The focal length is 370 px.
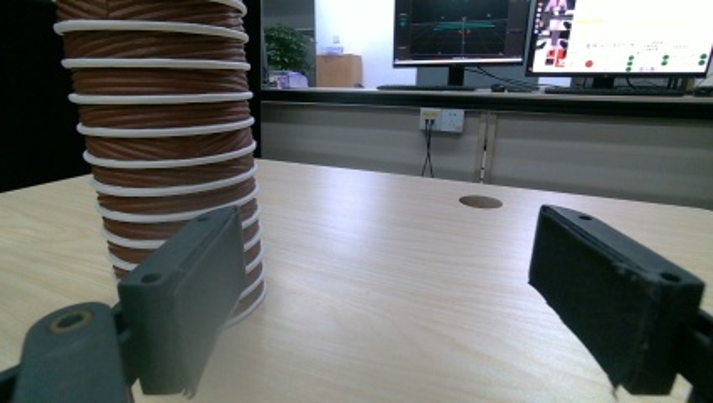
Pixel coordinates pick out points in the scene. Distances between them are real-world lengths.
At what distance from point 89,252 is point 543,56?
1643 millimetres

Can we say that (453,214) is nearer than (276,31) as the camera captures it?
Yes

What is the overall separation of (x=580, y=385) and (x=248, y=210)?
0.620 ft

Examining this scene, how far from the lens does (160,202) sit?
0.17 m

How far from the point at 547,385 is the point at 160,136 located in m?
0.21

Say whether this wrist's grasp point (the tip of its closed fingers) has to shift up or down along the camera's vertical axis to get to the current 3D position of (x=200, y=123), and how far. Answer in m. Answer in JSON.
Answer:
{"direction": "up", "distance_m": 0.046}

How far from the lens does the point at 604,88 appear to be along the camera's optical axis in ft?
4.64

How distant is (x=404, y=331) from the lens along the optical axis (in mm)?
206

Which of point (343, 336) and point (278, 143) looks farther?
point (278, 143)

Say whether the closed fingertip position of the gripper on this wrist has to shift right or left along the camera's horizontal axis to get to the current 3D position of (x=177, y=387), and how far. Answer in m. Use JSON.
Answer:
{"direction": "left", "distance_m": 0.042}

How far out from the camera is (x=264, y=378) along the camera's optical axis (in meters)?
0.17

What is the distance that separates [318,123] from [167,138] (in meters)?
1.53

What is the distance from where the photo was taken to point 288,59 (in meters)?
4.12

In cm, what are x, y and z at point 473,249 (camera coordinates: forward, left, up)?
(30.8, -10.0, -4.0)

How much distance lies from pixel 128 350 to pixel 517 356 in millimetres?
182

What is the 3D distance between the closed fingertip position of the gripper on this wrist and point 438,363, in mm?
106

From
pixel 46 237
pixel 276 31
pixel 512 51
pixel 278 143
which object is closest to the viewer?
pixel 46 237

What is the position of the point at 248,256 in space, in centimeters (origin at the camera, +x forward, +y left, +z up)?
(21.3, 6.3, -3.2)

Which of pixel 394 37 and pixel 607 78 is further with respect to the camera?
pixel 394 37

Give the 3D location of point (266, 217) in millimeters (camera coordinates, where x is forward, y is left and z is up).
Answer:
(382, 93, -16)

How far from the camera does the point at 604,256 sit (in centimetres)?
7.4

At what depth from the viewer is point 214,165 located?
184 mm

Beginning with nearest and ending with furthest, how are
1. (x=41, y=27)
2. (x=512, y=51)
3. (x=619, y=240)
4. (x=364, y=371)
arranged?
(x=619, y=240), (x=364, y=371), (x=41, y=27), (x=512, y=51)

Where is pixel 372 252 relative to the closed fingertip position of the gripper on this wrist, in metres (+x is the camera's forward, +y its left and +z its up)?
(0.191, -0.005, -0.034)

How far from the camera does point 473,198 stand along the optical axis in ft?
1.44

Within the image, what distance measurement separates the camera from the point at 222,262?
8.5 centimetres

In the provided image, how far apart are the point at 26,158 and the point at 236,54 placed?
1.05 m
